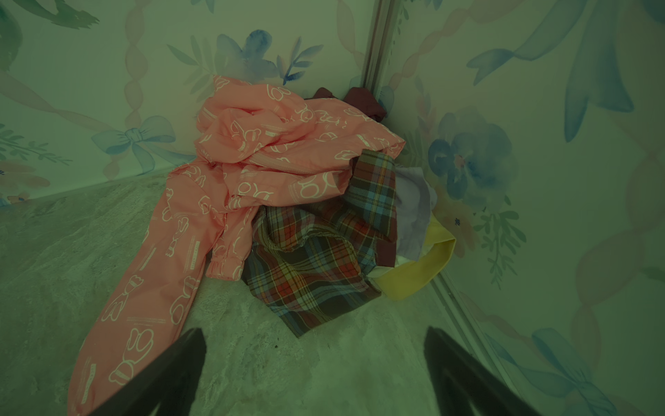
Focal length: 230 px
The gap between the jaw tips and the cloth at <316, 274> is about 209 mm.
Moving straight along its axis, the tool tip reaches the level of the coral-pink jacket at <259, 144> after 313 mm.
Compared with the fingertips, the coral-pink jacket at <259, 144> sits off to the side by 84 mm left.
